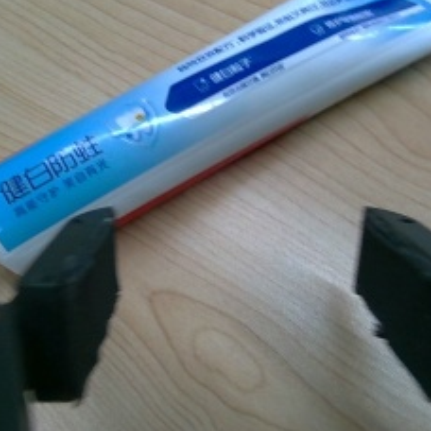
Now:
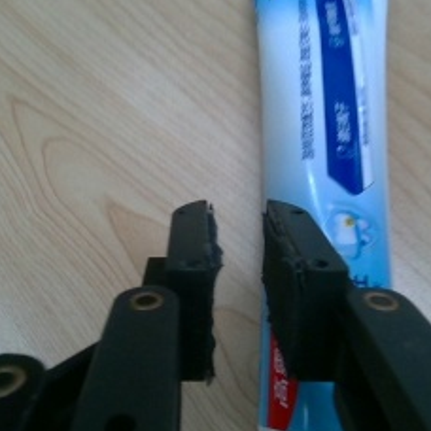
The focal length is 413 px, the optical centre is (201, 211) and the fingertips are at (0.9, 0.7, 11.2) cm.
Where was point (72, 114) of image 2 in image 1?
[5, 133]
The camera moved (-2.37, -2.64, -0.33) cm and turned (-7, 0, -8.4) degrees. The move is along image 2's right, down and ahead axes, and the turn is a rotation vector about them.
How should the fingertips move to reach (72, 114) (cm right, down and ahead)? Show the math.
Same point in image 1: (5, 133)
Lens distortion: small
With the camera's turn undone = (5, 133) rotated by (7, 0, 8.4) degrees = (16, 50)
Parallax in y = 50 - 114 = -64 px
Pixels from centre = 50 - 211 = -161 px
Depth = (focal length × move down - pixels from centre × move ahead) / parallax = (413 × (-2.64) - (-161) × (-0.33)) / (-64) = (-1090.32 - 53.13) / (-64) = -1143.45 / (-64) = 17.9 cm
Right of the camera = (x - centre x) × depth / focal length = (72 - 201) × 17.9 / 413 = -5.6 cm
Down from the camera = (y - centre y) × depth / focal length = (114 - 211) × 17.9 / 413 = -4.2 cm
Offset = (right, down, depth) - fingertips = (-5.6, -4.2, 17.9) - (0.9, 0.7, 11.2) = (-6.5, -4.9, 6.7) cm
Between the fingers? no
